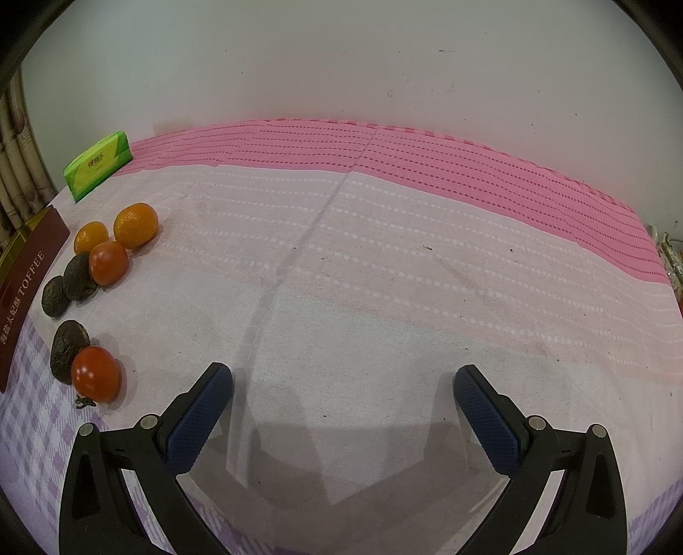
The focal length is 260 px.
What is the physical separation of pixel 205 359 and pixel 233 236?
8.8 centimetres

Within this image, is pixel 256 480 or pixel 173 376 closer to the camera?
pixel 256 480

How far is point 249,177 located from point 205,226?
7.0 cm

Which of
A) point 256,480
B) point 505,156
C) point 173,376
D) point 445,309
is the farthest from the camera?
point 505,156

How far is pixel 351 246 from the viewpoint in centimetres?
15.8

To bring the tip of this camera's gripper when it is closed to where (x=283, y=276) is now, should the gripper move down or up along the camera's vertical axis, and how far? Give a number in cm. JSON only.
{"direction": "up", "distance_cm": 4.4}

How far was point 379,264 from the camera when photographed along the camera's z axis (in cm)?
15.0

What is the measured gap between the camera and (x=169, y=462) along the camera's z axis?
4.9 cm

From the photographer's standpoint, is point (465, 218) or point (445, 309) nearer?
point (445, 309)

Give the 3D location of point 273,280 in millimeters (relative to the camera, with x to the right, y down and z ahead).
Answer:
(-39, -5, 143)

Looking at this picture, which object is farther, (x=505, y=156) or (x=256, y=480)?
(x=505, y=156)

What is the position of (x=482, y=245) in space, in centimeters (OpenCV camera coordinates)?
(9.7, -3.1, 16.4)

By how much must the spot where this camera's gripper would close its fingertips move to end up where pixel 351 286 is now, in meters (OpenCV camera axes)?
(0.004, -0.038, 0.011)

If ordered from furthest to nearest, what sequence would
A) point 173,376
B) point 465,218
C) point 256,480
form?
point 465,218, point 173,376, point 256,480

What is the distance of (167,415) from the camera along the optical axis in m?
0.063

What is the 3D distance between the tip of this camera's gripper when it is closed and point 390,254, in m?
0.069

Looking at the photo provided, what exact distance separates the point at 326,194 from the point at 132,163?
1.227 feet

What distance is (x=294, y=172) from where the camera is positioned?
0.216m

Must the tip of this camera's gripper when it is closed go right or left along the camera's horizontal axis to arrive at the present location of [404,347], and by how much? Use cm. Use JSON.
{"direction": "right", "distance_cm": 2.8}

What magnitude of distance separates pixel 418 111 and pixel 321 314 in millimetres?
294

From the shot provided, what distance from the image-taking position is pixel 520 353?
0.116 meters

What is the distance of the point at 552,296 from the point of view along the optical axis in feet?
0.453

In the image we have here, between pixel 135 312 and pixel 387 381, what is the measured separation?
154 mm

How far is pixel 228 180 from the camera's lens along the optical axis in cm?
21.4

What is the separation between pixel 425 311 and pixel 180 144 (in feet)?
1.340

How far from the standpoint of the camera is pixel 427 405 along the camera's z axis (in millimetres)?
103

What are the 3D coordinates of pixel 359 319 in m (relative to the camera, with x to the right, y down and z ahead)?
(0.008, 0.015, 0.129)
